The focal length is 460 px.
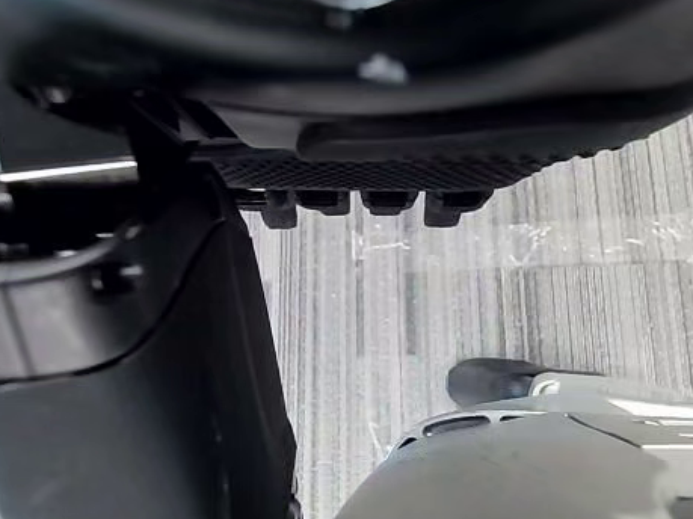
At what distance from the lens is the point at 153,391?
1.70 inches

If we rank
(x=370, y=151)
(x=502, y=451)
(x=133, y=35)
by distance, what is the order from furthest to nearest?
(x=502, y=451) > (x=370, y=151) > (x=133, y=35)

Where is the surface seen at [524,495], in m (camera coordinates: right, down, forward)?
(0.029, 0.039, 0.074)

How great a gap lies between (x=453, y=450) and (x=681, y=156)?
2.159 ft

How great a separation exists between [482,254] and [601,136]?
1.900ft

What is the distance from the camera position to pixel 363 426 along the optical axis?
0.61 metres

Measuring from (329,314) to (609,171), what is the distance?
404mm

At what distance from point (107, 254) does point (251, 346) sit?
0.083 ft

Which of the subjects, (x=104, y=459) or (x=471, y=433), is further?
(x=471, y=433)

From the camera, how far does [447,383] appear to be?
0.60m

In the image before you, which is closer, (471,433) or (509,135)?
(509,135)

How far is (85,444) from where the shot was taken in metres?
0.04

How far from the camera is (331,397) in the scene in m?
0.63

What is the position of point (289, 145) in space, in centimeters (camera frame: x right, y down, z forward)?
(-0.8, -1.6, 6.5)

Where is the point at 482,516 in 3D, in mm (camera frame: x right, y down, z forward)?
(21, 40, 69)

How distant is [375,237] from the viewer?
25.97 inches

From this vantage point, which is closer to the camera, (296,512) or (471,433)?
(296,512)

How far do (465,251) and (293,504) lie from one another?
22.86 inches

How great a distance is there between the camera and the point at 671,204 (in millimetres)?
593

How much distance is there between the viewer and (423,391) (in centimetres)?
60.1

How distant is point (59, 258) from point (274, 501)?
4.6 cm

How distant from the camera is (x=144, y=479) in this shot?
45mm

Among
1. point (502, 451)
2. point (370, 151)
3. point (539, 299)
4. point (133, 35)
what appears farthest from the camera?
point (539, 299)
